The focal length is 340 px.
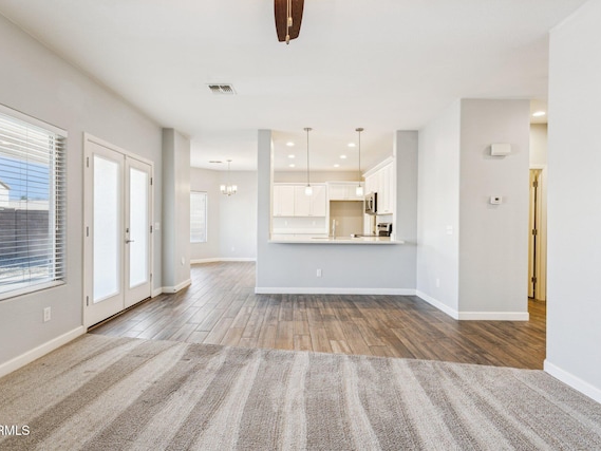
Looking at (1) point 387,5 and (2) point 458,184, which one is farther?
(2) point 458,184

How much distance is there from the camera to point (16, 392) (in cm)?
227

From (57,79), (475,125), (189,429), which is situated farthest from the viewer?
(475,125)

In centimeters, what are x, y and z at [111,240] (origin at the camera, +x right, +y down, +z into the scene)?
(-237, 18, 415)

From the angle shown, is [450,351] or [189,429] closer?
[189,429]

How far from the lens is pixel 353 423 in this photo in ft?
6.58

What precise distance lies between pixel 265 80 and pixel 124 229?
267cm

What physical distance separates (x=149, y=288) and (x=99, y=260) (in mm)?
1423

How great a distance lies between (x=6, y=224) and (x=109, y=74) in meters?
1.87

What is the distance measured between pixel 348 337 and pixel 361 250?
237cm

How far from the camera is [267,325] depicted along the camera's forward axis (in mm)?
3901

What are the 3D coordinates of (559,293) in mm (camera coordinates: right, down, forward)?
(1991, 521, 2653)

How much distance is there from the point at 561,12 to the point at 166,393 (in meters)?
3.96

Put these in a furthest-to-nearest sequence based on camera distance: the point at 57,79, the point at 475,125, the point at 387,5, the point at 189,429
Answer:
the point at 475,125
the point at 57,79
the point at 387,5
the point at 189,429

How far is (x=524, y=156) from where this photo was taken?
13.9ft

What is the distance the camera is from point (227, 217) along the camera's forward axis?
10255 mm

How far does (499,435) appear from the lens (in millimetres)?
1918

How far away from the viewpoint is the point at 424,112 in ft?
15.6

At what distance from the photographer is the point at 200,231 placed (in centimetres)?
991

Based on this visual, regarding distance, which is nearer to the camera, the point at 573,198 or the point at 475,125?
the point at 573,198

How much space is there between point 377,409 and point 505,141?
365 centimetres

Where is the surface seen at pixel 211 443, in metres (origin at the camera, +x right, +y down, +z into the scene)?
(-0.48, 1.16, 1.79)

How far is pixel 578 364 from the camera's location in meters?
2.47
